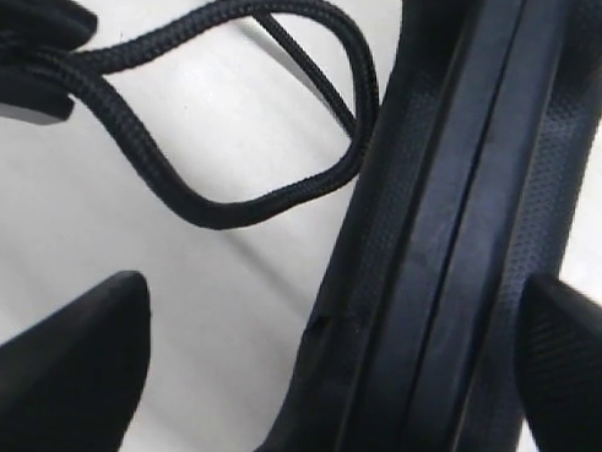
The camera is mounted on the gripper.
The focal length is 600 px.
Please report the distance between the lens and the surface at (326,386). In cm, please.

14 centimetres

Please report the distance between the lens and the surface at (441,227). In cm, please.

11 centimetres

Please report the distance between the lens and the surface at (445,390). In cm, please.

11 centimetres

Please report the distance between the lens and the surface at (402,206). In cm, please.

15 centimetres

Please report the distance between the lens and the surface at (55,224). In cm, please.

33 centimetres

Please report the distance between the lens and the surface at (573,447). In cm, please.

10 centimetres

